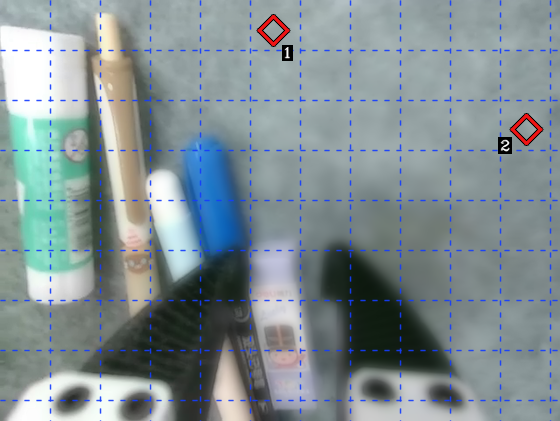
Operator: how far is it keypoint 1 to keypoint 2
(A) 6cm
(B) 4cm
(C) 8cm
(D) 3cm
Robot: (C) 8cm
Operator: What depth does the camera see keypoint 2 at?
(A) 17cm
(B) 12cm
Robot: (B) 12cm
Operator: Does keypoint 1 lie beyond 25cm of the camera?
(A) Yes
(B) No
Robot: (B) No
